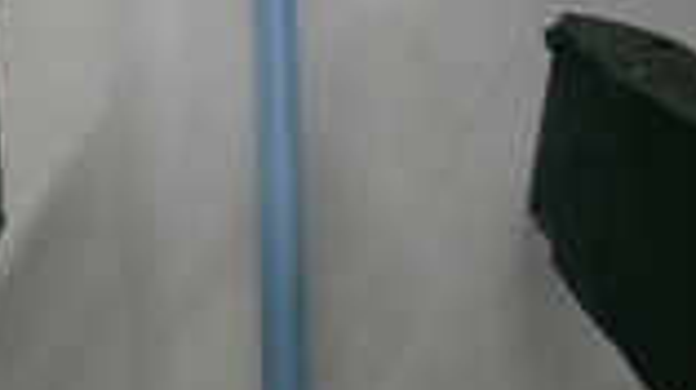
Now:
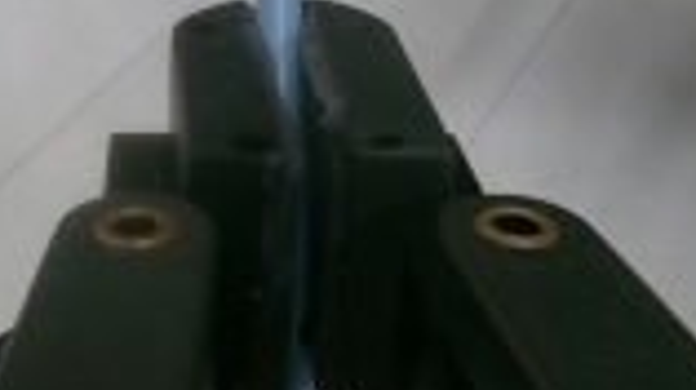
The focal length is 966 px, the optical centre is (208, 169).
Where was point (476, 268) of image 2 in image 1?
on the gripper
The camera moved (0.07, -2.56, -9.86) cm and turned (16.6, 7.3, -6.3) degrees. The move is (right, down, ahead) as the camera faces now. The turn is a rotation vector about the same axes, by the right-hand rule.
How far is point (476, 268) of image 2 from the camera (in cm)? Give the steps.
Same point in image 1: it moves with the camera, so can't triangulate
Depth by eye ≈ 7.4 cm
